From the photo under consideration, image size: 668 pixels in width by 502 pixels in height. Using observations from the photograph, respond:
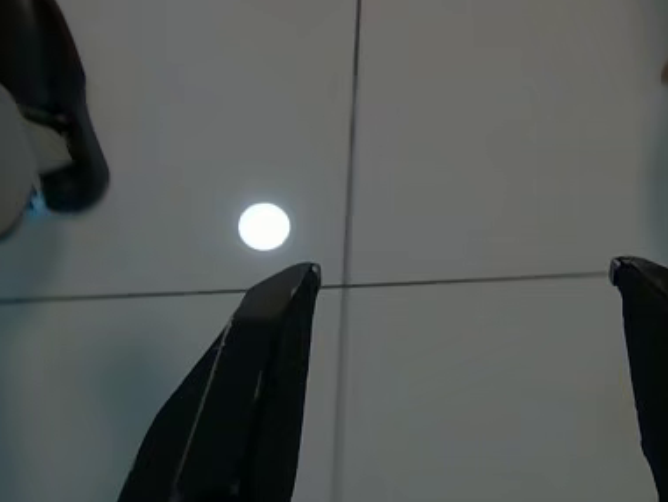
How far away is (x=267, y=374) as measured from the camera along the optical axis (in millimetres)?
85

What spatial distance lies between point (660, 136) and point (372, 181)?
0.352 m

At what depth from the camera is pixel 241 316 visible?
94 millimetres

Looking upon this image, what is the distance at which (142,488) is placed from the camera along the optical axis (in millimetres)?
75

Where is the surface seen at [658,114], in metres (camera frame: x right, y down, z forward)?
(0.371, -0.155, 0.771)

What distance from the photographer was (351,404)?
2.506 ft

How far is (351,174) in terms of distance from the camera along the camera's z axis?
0.689 meters

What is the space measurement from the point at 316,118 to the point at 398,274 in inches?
7.15

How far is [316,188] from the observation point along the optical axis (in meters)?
0.687

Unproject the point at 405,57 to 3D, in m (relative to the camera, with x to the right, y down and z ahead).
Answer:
(0.069, -0.186, 0.666)

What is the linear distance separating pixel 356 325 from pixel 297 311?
25.23 inches

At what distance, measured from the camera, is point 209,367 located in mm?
87

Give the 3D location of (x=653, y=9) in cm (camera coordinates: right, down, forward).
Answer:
(35.3, -26.7, 73.7)

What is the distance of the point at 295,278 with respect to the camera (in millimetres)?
108

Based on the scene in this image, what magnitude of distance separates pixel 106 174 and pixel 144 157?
0.124 ft

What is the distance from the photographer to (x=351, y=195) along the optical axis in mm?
696
